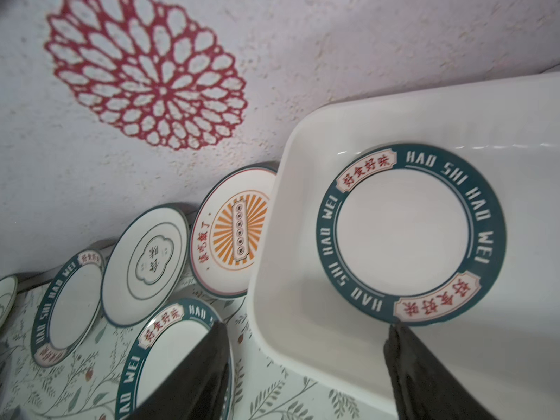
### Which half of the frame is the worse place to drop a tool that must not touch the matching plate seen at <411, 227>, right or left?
right

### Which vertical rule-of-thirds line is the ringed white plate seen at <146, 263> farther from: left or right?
right

